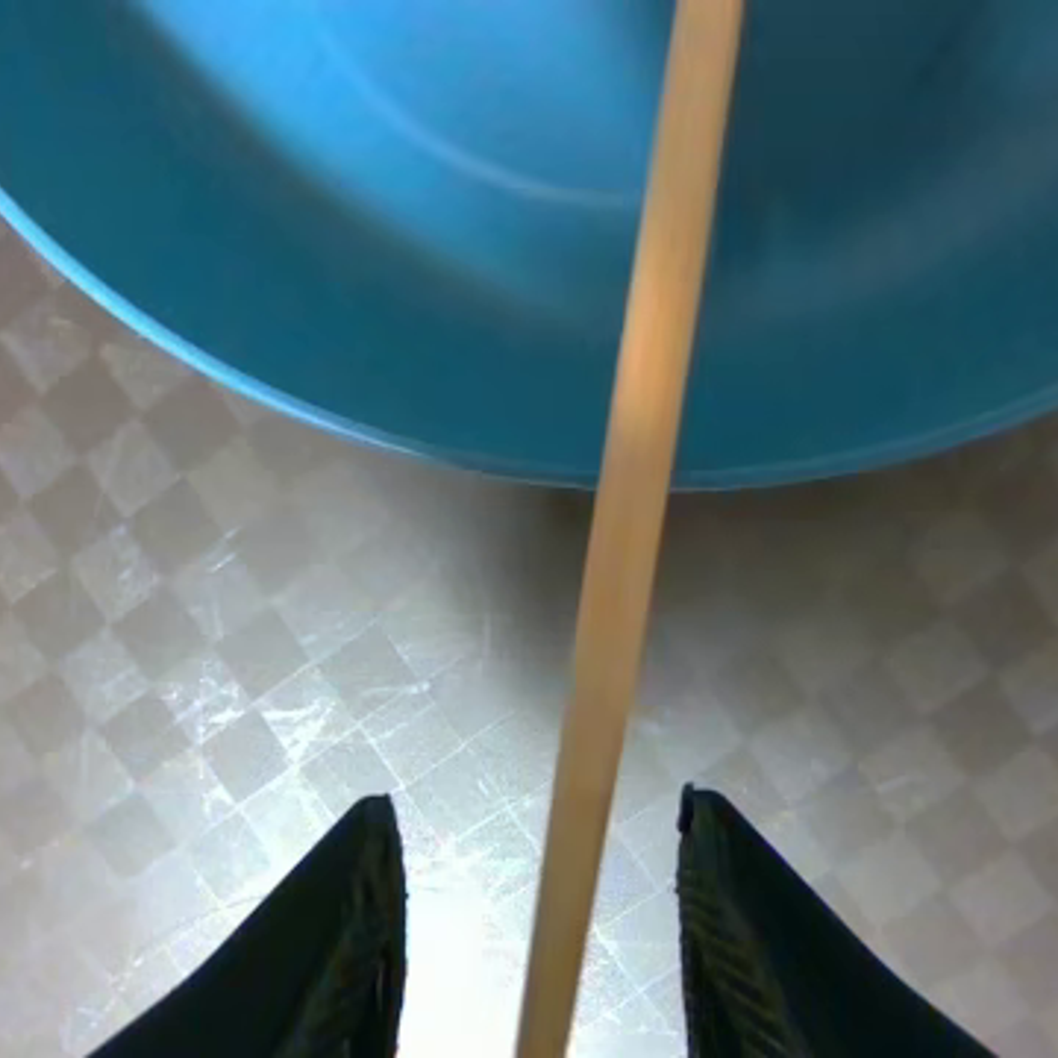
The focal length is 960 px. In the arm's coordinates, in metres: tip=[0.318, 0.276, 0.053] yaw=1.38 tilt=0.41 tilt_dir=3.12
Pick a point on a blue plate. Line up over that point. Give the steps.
Blue plate: at (324, 204)
Where the gripper would land: (548, 732)
Error right in the image ≈ -0.034 m
Error up in the image ≈ 0.082 m
Image right, in the arm's axes = (cos(yaw), sin(yaw)) = (cos(1.38), sin(1.38)) = (0.190, 0.982)
Image up, in the arm's axes = (-sin(yaw), cos(yaw)) = (-0.982, 0.190)
Move = error right × image right + error up × image up = -0.034 × (0.190, 0.982) + 0.082 × (-0.982, 0.190) = (-0.087, -0.018) m
Target = tip + move = (0.318, 0.276) + (-0.087, -0.018) = (0.231, 0.258) m
Length of the move = √((-0.087)² + (-0.018)²) = 0.089 m
Lined up before moving (within 0.02 m)? 0.089 ≥ 0.02, so no
